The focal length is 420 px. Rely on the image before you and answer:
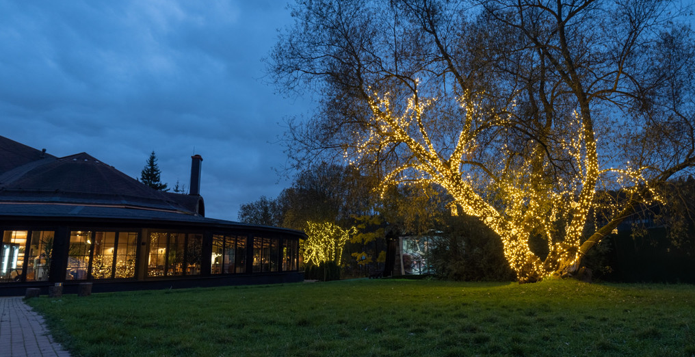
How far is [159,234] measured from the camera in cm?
1689

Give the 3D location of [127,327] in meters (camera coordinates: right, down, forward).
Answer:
(-3.19, 2.16, 6.01)

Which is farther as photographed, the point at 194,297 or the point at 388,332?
the point at 194,297

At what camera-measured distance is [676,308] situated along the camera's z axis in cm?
715

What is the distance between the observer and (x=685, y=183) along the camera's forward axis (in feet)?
31.7

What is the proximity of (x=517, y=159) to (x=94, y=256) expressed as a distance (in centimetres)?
1514

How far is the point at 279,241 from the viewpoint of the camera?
22.8 meters

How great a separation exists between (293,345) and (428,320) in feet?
7.85

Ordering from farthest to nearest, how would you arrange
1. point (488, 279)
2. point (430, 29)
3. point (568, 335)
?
1. point (488, 279)
2. point (430, 29)
3. point (568, 335)

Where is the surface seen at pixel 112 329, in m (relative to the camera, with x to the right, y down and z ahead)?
(-3.21, 2.06, 5.65)

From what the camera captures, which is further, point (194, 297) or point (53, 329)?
point (194, 297)

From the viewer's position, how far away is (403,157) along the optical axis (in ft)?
39.2

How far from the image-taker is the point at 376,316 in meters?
6.82

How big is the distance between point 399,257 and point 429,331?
24.5 metres

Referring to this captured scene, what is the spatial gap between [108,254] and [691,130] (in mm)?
18112

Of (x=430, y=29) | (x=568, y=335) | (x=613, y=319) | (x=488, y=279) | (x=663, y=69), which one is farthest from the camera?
(x=488, y=279)

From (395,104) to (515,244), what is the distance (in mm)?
5385

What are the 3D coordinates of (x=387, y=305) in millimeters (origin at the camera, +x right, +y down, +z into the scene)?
(813, 2581, 8535)

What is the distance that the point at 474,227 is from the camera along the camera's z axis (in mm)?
18624

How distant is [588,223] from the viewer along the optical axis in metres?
16.6

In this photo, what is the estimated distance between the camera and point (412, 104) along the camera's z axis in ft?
38.6

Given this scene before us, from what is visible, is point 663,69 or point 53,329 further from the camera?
point 663,69

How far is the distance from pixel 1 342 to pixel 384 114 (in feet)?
29.2
